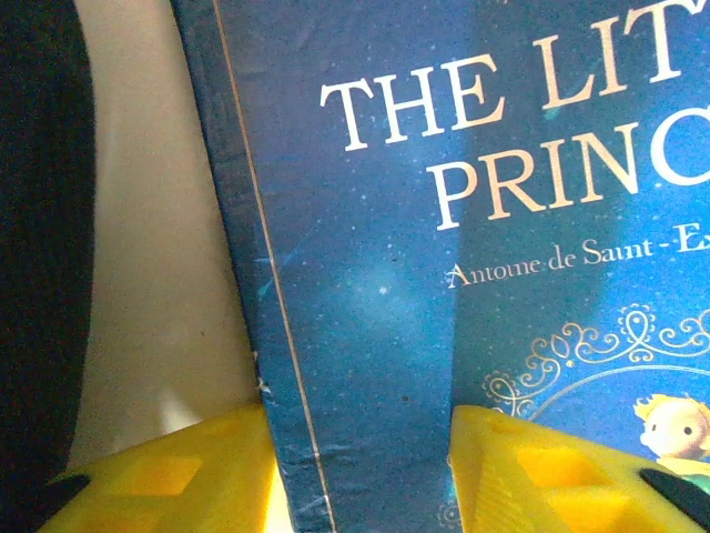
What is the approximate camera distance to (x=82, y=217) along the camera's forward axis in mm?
80

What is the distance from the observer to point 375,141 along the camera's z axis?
0.077m

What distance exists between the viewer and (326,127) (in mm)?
77

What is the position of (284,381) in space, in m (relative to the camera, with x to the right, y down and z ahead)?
(-0.014, 0.022, 0.085)

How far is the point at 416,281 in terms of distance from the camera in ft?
0.265

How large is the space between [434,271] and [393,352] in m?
0.017

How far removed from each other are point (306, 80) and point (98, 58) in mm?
40

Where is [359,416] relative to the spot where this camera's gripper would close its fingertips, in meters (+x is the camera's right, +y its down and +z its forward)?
(-0.001, -0.005, -0.007)

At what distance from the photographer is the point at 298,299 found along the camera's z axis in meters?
0.081

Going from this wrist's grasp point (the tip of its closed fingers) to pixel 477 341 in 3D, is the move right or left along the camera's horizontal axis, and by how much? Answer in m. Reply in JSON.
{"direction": "right", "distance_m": 0.022}

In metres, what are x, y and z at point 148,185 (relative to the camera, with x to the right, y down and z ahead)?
(-0.040, -0.015, 0.083)

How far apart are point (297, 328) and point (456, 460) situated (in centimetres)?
4.3

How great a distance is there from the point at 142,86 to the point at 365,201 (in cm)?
4.8

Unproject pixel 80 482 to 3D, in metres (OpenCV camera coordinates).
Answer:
(-0.040, 0.032, 0.063)

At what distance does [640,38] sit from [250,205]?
0.071 m

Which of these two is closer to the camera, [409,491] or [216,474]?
[216,474]

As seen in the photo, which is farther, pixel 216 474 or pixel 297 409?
pixel 297 409

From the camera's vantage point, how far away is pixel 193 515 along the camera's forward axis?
55 mm

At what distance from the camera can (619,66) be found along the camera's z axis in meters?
0.072

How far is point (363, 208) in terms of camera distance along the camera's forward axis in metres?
0.079

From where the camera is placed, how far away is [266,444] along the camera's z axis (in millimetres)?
86

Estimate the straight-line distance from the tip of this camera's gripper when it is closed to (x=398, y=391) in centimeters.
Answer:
1.5

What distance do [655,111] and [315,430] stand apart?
0.084m
